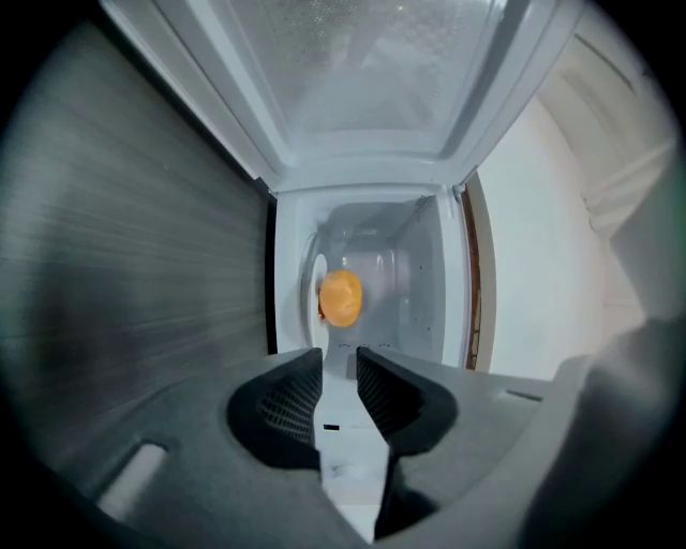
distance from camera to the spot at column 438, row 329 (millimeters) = 185
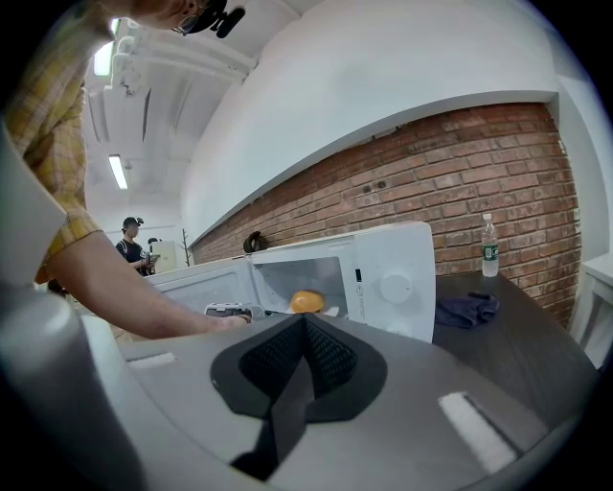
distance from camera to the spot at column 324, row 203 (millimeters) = 805
